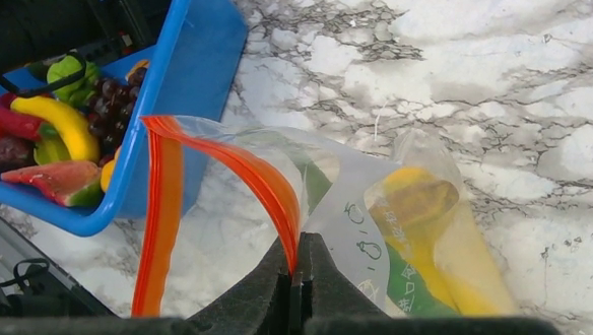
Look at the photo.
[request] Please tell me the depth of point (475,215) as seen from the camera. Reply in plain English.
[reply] The distance between the lens and point (475,215) is 344 millimeters.
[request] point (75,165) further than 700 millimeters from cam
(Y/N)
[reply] N
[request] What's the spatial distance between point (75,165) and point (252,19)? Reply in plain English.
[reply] Measured point to point, point (75,165) and point (252,19) are 259 millimeters apart.
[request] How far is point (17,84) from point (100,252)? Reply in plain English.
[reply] The 3D distance between point (17,84) and point (100,252) comes to 275 millimeters.
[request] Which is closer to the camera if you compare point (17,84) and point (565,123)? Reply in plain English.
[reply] Between point (17,84) and point (565,123), the lens is nearest to point (565,123).
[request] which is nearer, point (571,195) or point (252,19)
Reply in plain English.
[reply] Weighing point (571,195) against point (252,19) for camera distance, the nearer is point (571,195).
